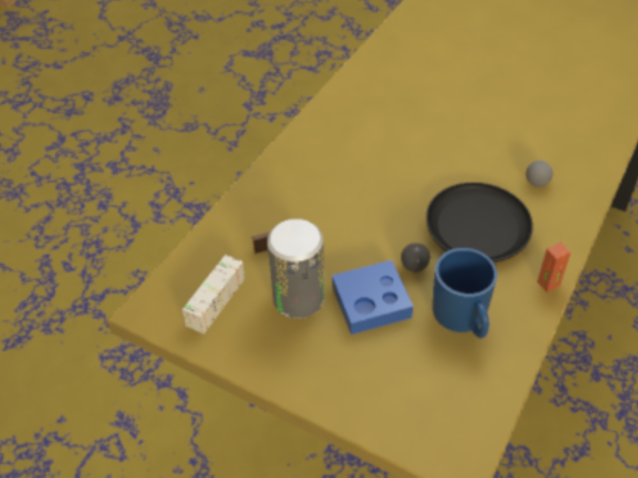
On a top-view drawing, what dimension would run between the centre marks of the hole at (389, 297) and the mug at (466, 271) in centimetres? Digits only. 9
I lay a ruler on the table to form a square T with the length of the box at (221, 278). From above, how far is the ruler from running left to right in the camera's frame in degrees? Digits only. 29
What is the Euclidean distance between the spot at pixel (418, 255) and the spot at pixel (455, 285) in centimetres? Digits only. 6
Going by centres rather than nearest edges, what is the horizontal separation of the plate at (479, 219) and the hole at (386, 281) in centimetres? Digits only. 18
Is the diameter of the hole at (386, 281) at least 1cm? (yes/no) yes
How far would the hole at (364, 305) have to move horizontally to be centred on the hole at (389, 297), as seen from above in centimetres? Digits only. 3
